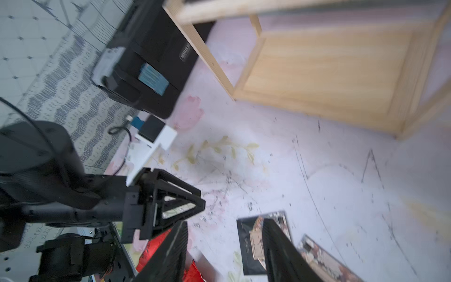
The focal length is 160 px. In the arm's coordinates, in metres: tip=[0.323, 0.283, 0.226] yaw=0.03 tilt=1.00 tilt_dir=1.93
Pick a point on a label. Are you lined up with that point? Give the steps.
Label: at (151, 77)
Spot straight below the gripper: (281, 224)
Gap right in the image: about -0.259 m
Gap up in the image: about 0.314 m
Image right, in the arm's axes = (cos(yaw), sin(yaw)) = (cos(0.03), sin(0.03)) = (1.000, 0.030)
Image up, in the arm's axes = (-sin(yaw), cos(yaw)) = (-0.030, 1.000)
Move = gap right * image right + gap up * image up = -0.259 * (1.000, 0.030) + 0.314 * (-0.030, 1.000) = (-0.268, 0.306) m
New position = tip + move = (0.323, 0.283) + (-0.268, 0.306) = (0.055, 0.589) m
Length of the move = sqrt((-0.268)^2 + 0.306^2) = 0.407 m
Lined up (within 0.02 m)? 0.407 >= 0.02, so no
